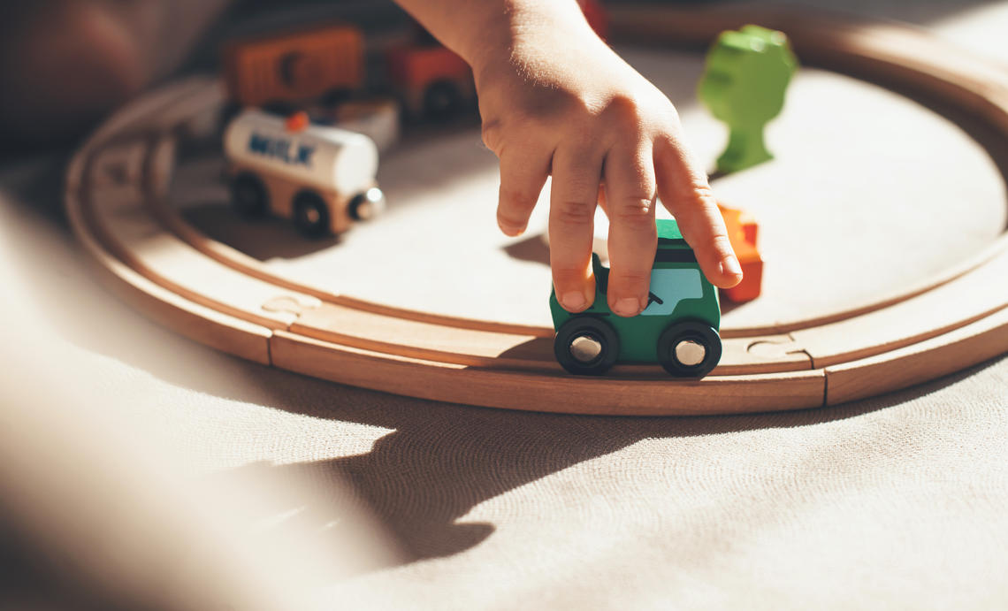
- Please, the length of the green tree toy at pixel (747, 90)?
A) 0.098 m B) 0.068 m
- B
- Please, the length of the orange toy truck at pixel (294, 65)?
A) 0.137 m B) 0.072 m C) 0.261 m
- B
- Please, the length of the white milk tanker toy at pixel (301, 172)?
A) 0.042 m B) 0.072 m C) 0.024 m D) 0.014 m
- B
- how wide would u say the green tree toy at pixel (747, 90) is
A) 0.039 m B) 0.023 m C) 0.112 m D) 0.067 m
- A
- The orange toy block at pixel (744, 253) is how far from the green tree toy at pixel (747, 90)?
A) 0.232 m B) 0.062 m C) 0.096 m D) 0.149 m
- D
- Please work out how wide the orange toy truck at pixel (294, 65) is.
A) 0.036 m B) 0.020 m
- A
